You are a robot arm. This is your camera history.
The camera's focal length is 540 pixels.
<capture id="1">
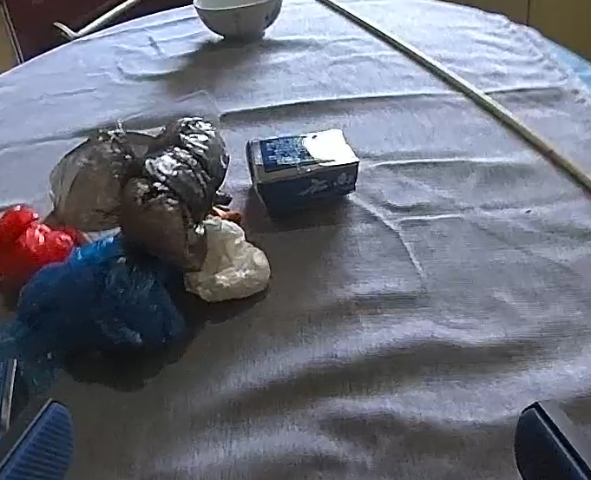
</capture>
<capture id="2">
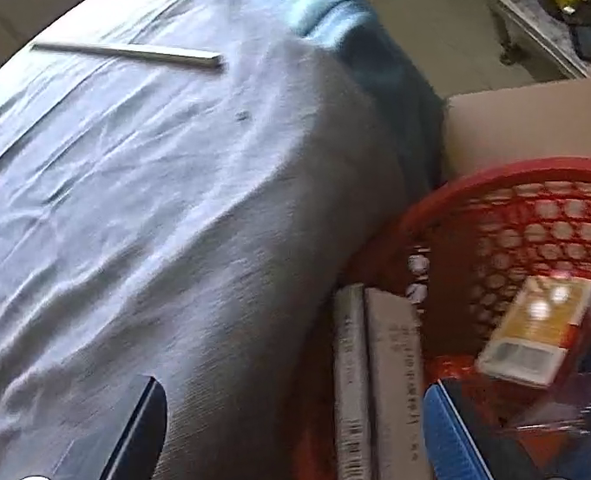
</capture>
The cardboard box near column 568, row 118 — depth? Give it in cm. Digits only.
41.6
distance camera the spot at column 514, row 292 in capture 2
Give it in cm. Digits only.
31.8
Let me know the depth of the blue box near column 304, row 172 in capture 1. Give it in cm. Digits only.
34.6
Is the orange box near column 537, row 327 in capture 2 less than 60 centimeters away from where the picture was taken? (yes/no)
Yes
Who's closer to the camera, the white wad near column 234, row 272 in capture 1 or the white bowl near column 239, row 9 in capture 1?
white wad
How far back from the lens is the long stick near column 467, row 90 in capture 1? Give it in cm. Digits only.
48.9
